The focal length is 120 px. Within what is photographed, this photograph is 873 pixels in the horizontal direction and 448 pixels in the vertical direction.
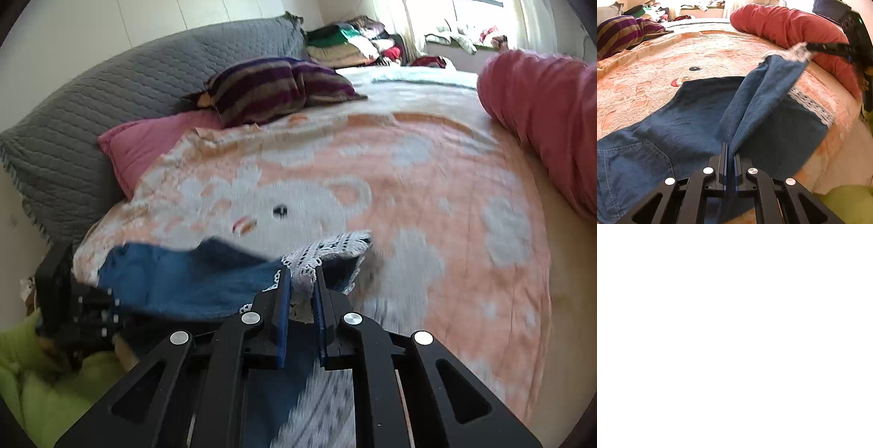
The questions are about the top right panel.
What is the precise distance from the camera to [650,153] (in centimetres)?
12.7

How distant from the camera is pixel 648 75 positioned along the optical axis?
0.278m

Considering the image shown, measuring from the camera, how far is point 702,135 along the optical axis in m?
0.159

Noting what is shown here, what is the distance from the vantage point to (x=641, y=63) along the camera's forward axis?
325 mm

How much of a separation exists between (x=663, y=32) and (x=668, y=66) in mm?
542

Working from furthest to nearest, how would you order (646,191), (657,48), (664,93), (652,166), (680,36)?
1. (680,36)
2. (657,48)
3. (664,93)
4. (652,166)
5. (646,191)

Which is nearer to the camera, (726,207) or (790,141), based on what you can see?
(726,207)

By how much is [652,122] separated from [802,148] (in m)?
0.239

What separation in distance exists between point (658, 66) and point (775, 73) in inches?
13.84

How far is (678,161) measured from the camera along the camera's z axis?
12.7 centimetres

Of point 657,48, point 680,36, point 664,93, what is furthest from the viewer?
point 680,36

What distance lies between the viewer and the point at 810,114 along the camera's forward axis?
0.737 ft

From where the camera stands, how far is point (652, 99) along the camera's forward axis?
219 mm

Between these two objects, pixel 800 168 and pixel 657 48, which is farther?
pixel 657 48

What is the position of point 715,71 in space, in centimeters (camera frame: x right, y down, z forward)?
(-5.1, -10.7, 31.4)

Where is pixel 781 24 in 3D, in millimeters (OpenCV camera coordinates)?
(267, -498, 528)

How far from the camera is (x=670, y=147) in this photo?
134 mm

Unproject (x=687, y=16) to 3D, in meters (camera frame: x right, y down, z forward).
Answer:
(-0.891, -1.872, 1.704)

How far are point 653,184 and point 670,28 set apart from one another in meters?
1.162

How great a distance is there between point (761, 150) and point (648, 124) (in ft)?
0.560

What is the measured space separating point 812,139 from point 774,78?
5.14 inches

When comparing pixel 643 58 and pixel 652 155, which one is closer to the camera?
pixel 652 155

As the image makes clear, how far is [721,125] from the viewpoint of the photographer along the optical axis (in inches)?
6.58
